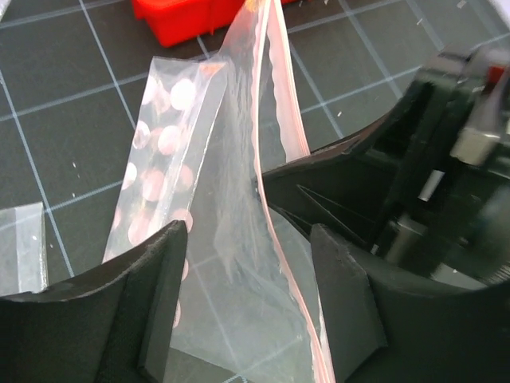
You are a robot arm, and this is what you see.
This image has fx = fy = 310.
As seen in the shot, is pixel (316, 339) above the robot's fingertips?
No
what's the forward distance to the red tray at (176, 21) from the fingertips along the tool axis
Approx. 265 millimeters
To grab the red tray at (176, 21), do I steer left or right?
Left
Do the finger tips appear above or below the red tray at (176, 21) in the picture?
Below
